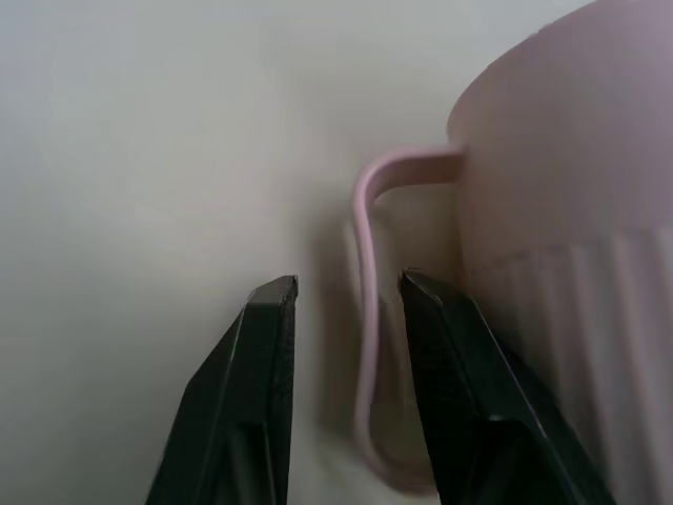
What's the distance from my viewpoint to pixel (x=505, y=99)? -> Roughly 7.5 centimeters.
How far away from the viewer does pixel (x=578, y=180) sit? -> Approximately 6.6 centimeters.
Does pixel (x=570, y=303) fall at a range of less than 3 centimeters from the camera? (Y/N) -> N
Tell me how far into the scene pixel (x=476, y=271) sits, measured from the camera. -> Somewhere near 8.2 centimeters.
